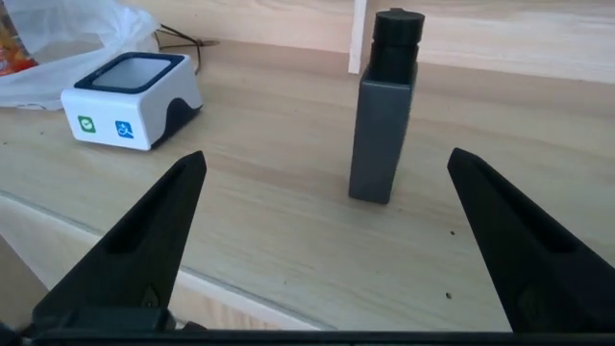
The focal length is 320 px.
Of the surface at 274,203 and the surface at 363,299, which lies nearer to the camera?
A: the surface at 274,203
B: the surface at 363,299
B

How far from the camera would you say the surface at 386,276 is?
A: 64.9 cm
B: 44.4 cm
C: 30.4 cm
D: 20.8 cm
D

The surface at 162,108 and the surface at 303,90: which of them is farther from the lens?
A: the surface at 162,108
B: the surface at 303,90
B

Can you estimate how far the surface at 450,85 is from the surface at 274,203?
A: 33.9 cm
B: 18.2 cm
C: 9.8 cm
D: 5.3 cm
A

